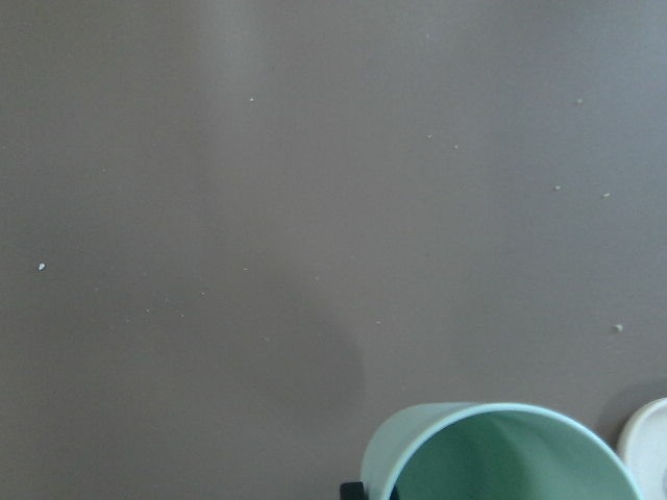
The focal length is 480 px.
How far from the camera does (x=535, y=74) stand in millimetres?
302

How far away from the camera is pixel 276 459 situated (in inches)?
10.06

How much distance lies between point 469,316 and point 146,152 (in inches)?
8.09

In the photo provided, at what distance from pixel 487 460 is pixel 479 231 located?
0.126m

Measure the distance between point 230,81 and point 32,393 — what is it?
0.661 ft

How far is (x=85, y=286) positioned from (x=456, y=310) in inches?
8.05

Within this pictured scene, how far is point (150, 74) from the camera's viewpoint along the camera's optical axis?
0.282 m

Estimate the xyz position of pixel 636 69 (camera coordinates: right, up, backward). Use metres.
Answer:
(0.193, 0.118, -0.308)

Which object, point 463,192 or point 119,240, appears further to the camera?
point 463,192

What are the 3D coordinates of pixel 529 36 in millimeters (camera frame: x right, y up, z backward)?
(124, 136, -305)

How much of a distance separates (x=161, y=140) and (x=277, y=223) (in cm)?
8.2

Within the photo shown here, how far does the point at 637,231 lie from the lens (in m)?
0.292

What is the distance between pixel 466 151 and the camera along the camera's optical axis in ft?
0.953

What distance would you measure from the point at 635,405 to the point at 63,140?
14.09 inches

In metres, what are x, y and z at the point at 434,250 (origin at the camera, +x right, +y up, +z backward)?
(0.058, 0.001, -0.280)

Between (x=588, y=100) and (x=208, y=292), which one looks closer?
(x=208, y=292)

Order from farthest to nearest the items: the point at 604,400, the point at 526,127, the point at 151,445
1. the point at 526,127
2. the point at 604,400
3. the point at 151,445

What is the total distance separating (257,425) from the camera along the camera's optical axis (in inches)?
10.13

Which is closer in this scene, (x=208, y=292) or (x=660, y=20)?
(x=208, y=292)

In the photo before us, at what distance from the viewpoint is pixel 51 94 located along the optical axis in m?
0.276

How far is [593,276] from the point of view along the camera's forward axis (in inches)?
11.23

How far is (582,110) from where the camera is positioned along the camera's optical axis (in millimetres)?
301

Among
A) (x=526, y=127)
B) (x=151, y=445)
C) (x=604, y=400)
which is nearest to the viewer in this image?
(x=151, y=445)
